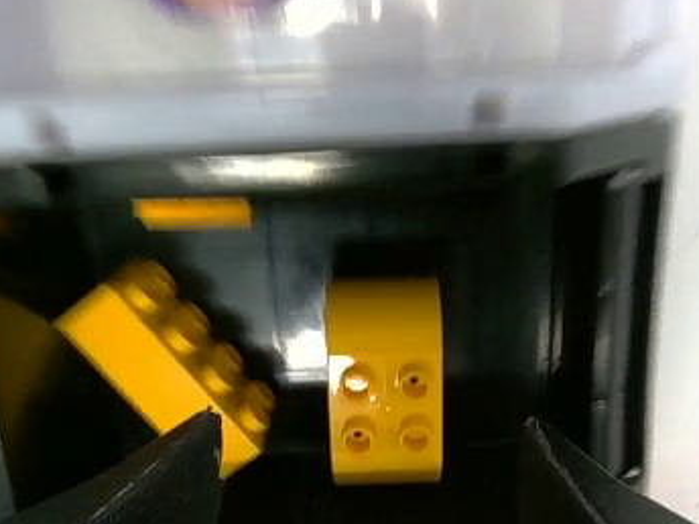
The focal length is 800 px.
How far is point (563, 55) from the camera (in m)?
0.229
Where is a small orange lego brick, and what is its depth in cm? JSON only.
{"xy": [147, 340], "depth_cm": 22.2}
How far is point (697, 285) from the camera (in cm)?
25.7
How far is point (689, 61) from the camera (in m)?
0.233
